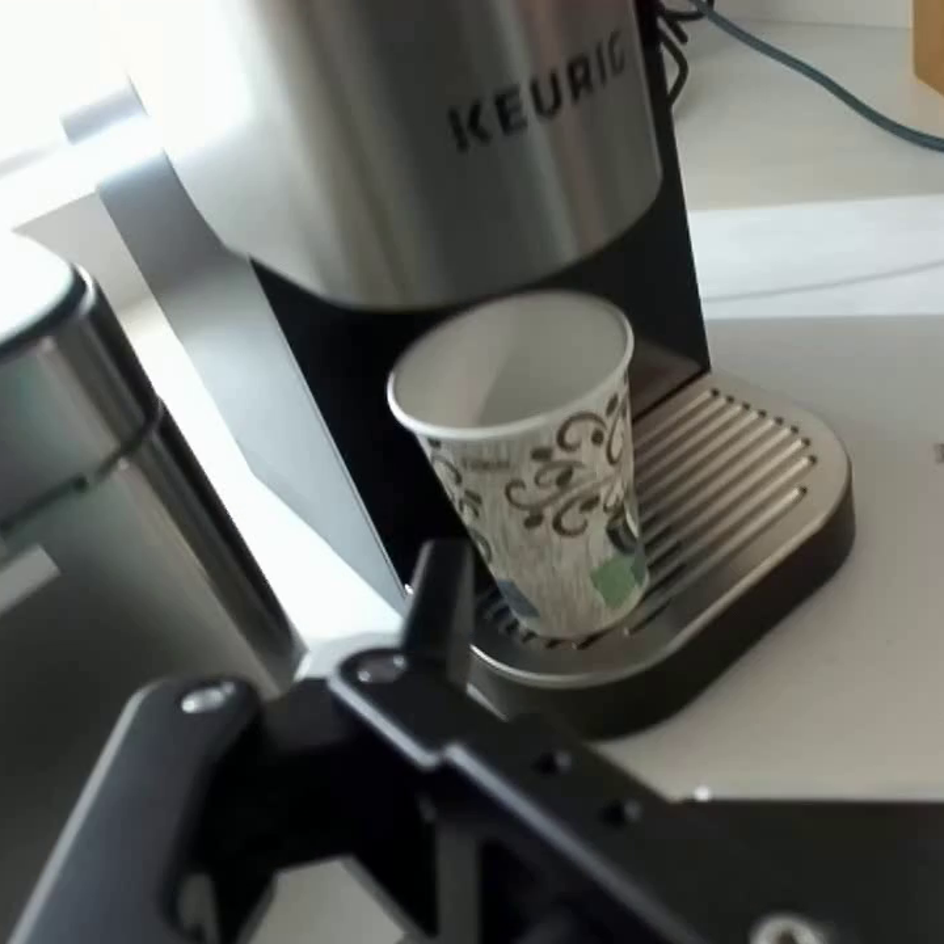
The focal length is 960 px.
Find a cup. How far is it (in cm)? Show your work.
Location: (508, 382)
Edge pixels: (459, 513), (629, 412)
Size in the image = sqrt((629 - 459)^2 + (513 - 412)^2) = 198 px
Actual size ≈ 7.2 cm
Depth = focal length * actual size / size in the image = 960 * 7.2 / 198 = 34.9 cm
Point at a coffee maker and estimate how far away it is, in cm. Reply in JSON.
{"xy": [414, 165], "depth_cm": 25.3}
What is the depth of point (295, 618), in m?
0.495
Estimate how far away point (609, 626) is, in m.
0.385
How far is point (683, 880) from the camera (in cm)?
7.4
